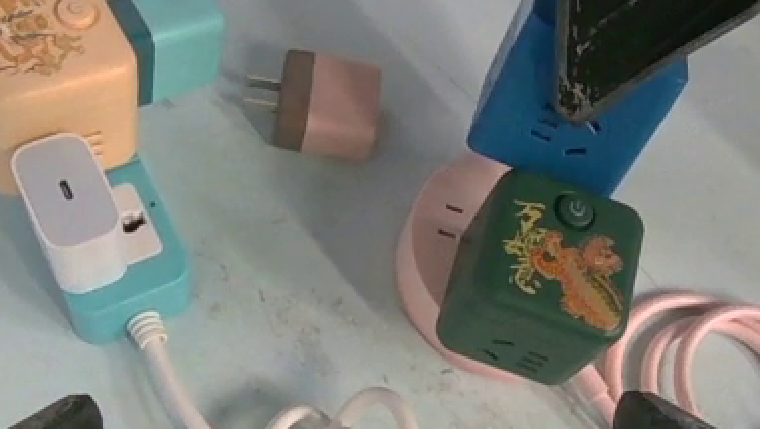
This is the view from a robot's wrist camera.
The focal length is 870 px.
(1) Based on the photo, is the white plug at 67,196 too wide to grip with fingers that open to 1 centimeter? Reply YES or NO.
Solution: YES
(2) Horizontally, relative to the blue cube socket at 582,154, is the white plug at 67,196 left or right in the picture?
Solution: Left
